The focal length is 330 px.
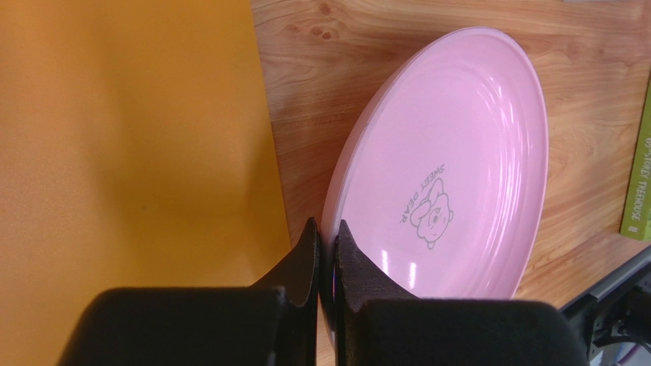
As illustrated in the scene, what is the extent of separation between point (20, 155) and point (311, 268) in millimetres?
101

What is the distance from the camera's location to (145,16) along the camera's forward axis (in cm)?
11.4

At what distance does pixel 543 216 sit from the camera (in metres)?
0.29

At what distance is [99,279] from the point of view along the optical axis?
0.405 ft

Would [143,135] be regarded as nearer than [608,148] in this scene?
Yes

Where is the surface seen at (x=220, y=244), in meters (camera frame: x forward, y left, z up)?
(0.145, 0.048, -0.026)

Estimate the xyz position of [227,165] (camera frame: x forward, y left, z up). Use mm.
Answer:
(140, 43, 9)

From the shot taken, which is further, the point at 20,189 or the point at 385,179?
the point at 385,179

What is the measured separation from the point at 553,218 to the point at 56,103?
0.36 meters

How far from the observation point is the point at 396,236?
0.19 m

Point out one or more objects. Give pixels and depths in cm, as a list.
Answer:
- round pink plate (451, 176): 20.0 cm

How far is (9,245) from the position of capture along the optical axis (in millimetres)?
108

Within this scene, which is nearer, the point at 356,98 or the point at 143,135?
the point at 143,135

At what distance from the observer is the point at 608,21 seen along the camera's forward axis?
0.913ft

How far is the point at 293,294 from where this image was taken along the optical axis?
72mm

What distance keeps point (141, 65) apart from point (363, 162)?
9.9 cm

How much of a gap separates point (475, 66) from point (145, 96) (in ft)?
0.54

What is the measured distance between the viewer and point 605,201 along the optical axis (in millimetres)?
357
